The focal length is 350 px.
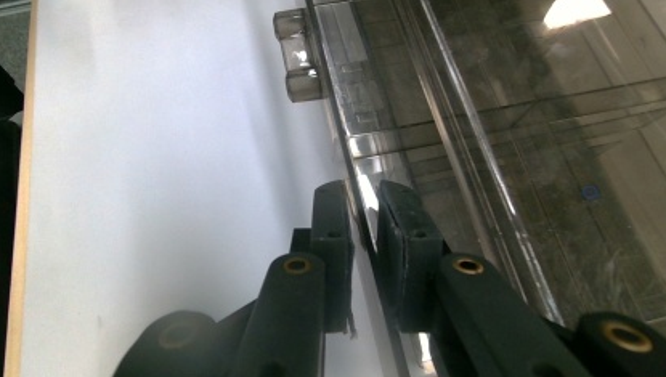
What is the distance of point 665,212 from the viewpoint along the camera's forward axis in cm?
18.4

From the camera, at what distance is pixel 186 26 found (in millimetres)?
228

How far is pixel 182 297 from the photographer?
173 millimetres

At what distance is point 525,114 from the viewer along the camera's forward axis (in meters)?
0.193

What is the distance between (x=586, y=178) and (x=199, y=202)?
20.9 cm

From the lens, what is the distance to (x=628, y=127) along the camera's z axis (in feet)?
0.641

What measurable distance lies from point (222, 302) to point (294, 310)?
12.9 cm

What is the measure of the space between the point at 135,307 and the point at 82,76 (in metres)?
0.149

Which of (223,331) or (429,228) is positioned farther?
(429,228)

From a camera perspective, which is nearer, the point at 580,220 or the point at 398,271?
the point at 398,271

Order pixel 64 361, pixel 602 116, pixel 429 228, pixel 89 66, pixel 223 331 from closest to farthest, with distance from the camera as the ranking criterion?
pixel 223 331 < pixel 429 228 < pixel 64 361 < pixel 602 116 < pixel 89 66

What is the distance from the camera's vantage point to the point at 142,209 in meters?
0.188

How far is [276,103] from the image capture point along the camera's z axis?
0.687 feet

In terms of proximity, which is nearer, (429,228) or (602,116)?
(429,228)

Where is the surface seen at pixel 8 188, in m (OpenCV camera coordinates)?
(-0.249, 0.000, 0.264)

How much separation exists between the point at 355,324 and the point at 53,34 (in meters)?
0.263

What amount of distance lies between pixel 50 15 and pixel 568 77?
1.091 ft

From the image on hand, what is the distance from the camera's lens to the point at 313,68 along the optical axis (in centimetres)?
14.8

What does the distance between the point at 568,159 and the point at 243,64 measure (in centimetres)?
19.7

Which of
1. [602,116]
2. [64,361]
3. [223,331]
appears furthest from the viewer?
[602,116]

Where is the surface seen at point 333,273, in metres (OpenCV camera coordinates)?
(0.000, 0.019, 0.077)

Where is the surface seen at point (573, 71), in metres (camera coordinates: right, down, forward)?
(0.141, -0.069, 0.205)

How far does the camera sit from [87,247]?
181mm
